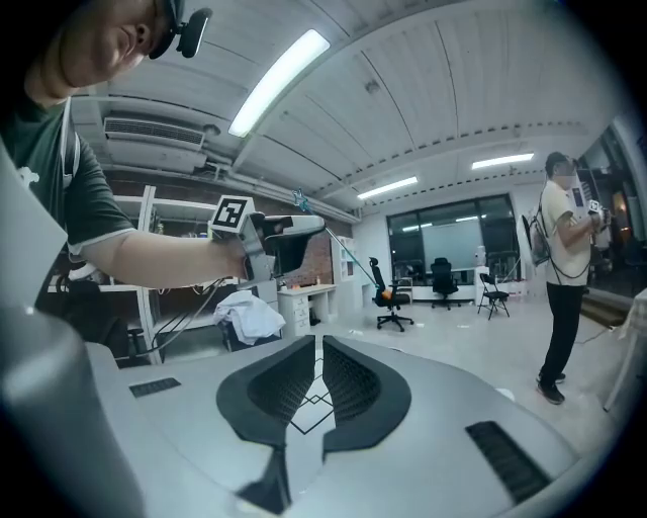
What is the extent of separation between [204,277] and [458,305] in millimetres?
4393

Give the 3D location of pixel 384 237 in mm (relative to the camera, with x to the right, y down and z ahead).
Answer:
(1978, -727, 4511)

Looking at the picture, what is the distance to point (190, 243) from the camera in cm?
21.0

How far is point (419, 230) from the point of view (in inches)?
156.20

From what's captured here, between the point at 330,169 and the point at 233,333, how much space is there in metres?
2.992

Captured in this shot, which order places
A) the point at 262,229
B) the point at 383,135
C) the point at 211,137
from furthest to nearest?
1. the point at 383,135
2. the point at 211,137
3. the point at 262,229

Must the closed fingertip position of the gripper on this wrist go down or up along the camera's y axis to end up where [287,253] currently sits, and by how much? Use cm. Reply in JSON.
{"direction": "up", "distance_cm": 6.7}

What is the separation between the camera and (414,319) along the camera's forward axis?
8.536 ft

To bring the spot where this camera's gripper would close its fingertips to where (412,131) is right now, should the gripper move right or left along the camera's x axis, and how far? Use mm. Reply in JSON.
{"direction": "right", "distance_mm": 1341}

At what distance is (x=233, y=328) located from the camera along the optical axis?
1.247 metres

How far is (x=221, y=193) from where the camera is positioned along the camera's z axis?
2.185 m

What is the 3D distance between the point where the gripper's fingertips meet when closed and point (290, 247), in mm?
201

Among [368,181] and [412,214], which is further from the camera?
[412,214]

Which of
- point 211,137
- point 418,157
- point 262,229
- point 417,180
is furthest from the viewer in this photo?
point 417,180

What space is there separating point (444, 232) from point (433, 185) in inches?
51.09

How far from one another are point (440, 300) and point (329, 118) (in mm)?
4489

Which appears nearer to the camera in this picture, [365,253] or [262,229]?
[262,229]

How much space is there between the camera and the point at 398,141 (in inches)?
73.93

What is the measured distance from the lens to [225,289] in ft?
5.090

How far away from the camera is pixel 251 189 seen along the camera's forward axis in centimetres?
233.5

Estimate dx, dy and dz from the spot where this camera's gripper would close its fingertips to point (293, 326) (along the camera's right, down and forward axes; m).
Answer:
(-0.437, 1.027, 2.291)

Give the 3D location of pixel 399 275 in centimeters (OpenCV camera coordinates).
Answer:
(238.1, 44.9, 430.8)

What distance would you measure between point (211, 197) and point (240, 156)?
0.819 meters

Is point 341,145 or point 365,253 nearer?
point 341,145

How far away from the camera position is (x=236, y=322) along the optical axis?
4.086 ft

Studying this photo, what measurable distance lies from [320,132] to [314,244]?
2416 mm

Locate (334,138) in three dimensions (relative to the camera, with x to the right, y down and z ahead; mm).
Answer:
(197, -1799, 1896)
